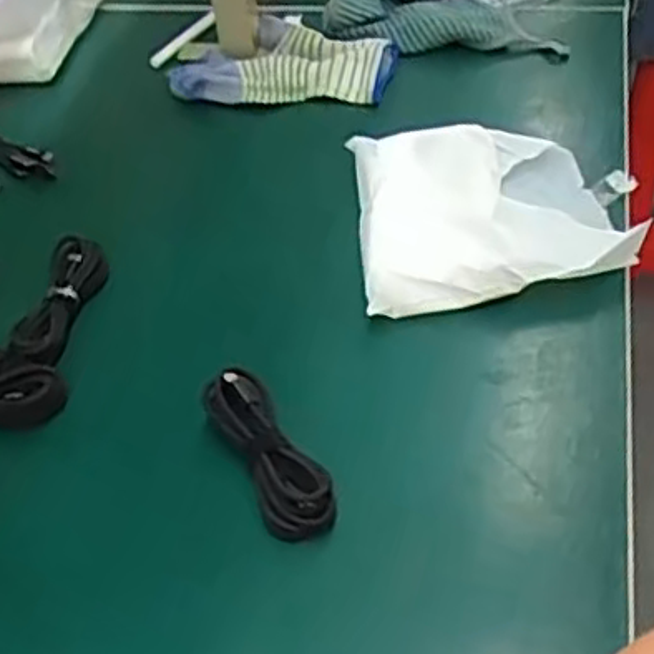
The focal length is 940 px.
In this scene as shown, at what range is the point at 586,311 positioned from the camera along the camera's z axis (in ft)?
1.854

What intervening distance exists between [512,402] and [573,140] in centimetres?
26.5

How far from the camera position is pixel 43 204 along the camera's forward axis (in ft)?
2.322

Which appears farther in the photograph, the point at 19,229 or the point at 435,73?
the point at 435,73

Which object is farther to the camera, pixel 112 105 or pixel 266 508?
pixel 112 105

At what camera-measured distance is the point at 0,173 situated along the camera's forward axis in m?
0.731

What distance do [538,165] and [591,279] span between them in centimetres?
12.2

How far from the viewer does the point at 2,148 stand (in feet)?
2.466

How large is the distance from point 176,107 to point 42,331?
0.931 feet

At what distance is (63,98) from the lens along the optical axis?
844 millimetres

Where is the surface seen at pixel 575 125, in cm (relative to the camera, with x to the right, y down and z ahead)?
(18.9, -15.4, 70.5)

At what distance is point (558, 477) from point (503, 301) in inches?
5.27

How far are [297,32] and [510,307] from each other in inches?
13.97

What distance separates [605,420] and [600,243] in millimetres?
132

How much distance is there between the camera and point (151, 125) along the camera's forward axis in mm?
787

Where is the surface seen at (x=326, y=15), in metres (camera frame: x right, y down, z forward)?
(-0.001, -0.279, 0.841)

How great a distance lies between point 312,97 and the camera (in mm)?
775

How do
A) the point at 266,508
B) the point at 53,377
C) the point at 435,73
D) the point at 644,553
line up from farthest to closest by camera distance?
1. the point at 644,553
2. the point at 435,73
3. the point at 53,377
4. the point at 266,508

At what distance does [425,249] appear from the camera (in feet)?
1.884

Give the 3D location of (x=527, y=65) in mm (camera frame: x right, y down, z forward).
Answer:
(169, -221, 785)

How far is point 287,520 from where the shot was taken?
1.509ft

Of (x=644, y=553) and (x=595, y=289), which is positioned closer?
(x=595, y=289)

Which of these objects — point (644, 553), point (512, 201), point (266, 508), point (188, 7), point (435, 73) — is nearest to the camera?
point (266, 508)
